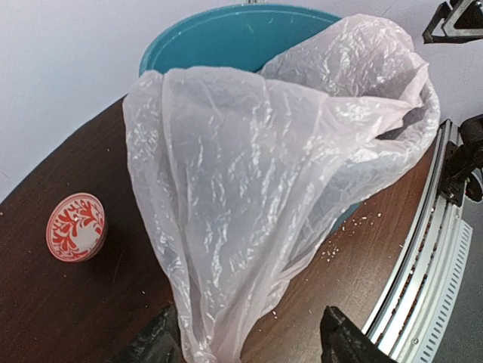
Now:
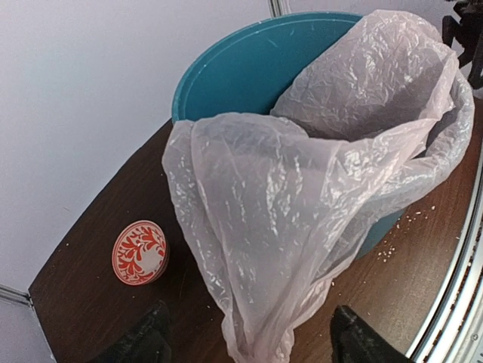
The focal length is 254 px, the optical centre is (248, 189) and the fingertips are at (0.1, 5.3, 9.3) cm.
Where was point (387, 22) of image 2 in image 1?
[368, 25]
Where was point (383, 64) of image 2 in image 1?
[358, 62]
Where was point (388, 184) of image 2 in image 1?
[367, 149]
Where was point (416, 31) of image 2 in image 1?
[394, 38]
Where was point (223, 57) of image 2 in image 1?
[199, 30]
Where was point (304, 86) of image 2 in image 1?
[274, 72]
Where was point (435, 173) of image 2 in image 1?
[407, 154]
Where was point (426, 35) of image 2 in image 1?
[402, 43]
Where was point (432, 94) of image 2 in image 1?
[406, 89]
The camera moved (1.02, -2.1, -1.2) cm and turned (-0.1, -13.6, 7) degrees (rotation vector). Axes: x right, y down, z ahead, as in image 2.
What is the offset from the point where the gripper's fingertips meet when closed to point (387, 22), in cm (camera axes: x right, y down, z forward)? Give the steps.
Match in image 1: (368, 25)
Lens distortion: too large to triangulate
Depth by eye ≈ 17.0 cm
Right of the camera ≈ 12.5 cm
Down from the camera ≈ -14.9 cm
Offset = (right, down, depth) - fingertips = (12.5, -14.9, 17.0) - (0.1, 5.3, 9.3) = (12.4, -20.2, 7.7) cm
Between the fingers? no
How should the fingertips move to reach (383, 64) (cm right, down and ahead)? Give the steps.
Match in image 1: (358, 62)
Lens distortion: large, but it has little effect on this depth
With the camera's turn undone = (358, 62) rotated by (0.1, 13.6, -7) degrees = (419, 25)
Shift in y = 25 - 64 = -39 px
Pixels from centre = 25 - 189 = -164 px
Depth = (focal length · move down - pixels from centre · move ahead) / shift = (254 · (-2.1) - (-164) · (-1.2)) / (-39) = (-533.4 - 196.8) / (-39) = -730.2 / (-39) = 18.7 cm
Right of the camera ≈ 12.2 cm
Down from the camera ≈ -11.2 cm
Offset = (right, down, depth) - fingertips = (12.2, -11.2, 18.7) - (0.1, 5.3, 9.3) = (12.1, -16.5, 9.4) cm
Between the fingers? no
